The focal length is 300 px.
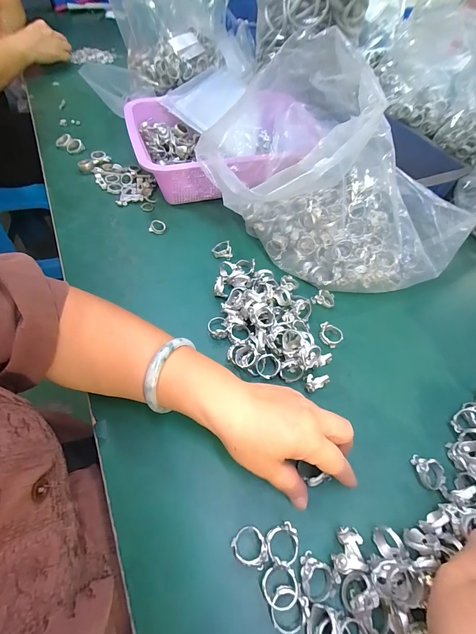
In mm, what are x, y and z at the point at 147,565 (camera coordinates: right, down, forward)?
(-70, 193, 235)

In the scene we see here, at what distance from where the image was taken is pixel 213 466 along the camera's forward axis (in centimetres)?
27.5

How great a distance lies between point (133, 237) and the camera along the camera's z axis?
1.385 ft

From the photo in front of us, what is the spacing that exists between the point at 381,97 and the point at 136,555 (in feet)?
1.491

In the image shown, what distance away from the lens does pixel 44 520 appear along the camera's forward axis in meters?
0.185

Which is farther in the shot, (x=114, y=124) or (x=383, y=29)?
(x=383, y=29)

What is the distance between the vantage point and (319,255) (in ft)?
1.317

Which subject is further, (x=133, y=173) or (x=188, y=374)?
(x=133, y=173)

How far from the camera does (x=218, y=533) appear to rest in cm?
24.9

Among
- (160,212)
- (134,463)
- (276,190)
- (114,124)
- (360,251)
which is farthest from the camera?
(114,124)

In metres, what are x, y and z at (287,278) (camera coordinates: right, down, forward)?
(0.065, -0.052, 0.397)

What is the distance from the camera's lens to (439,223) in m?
0.402

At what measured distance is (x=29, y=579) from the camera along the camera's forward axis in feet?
0.533

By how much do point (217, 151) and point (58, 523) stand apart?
425 mm

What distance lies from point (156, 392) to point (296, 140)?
1.266 ft

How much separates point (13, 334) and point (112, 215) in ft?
0.888

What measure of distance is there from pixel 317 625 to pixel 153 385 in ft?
0.687

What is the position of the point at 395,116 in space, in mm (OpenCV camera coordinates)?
(295, -376, 556)

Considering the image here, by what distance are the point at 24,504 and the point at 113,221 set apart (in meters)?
0.358

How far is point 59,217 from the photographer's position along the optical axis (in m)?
0.435

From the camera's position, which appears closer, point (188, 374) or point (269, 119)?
point (188, 374)

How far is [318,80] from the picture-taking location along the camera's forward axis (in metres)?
0.364

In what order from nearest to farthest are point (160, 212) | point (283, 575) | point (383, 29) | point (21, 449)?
point (21, 449), point (283, 575), point (160, 212), point (383, 29)
